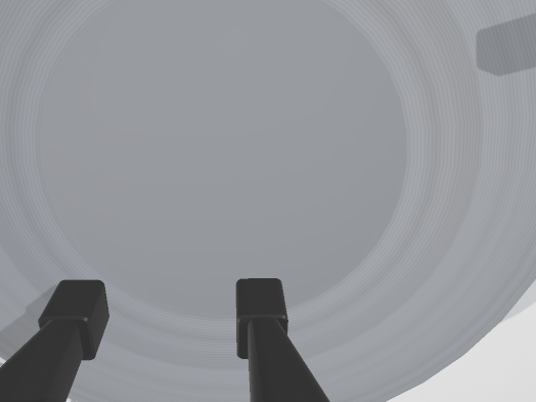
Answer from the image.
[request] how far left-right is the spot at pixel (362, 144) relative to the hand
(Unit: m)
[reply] Right 0.059 m
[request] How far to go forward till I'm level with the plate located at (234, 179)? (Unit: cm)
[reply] Roughly 6.9 cm
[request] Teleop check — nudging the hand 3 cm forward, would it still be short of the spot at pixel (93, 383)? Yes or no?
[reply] Yes
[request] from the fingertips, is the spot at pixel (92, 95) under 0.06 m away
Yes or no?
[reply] No
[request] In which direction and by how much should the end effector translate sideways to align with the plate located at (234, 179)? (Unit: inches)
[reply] Right 0.6 in
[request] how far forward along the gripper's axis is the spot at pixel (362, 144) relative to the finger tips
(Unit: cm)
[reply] Roughly 6.7 cm
